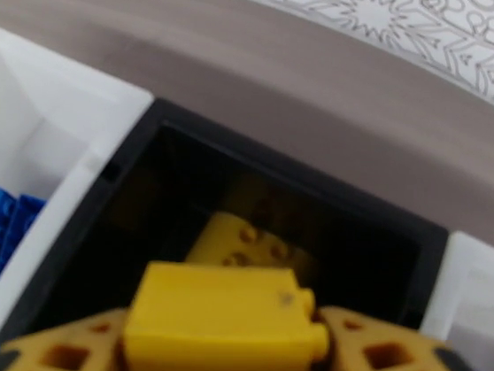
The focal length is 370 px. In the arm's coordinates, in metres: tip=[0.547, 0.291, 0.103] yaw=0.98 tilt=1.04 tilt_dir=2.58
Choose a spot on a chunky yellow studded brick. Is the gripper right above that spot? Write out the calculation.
Chunky yellow studded brick: pixel (220, 332)
Spot straight below the gripper: (237, 328)
Error right in the picture ≈ -0.003 m
Error up in the picture ≈ -0.002 m
Picture right, in the arm's axes = (cos(yaw), sin(yaw)) = (cos(0.98), sin(0.98)) = (0.557, 0.830)
Picture up, in the arm's axes = (-sin(yaw), cos(yaw)) = (-0.830, 0.557)
Move = error right × picture right + error up × picture up = -0.003 × (0.557, 0.830) + (-0.002) × (-0.830, 0.557) = (0.000, -0.004) m
New position = tip + move = (0.547, 0.291) + (0.000, -0.004) = (0.547, 0.287) m
Distance to move = √(0.000² + (-0.004)²) = 0.004 m
Lined up (within 0.02 m)? 0.004 < 0.02, so yes
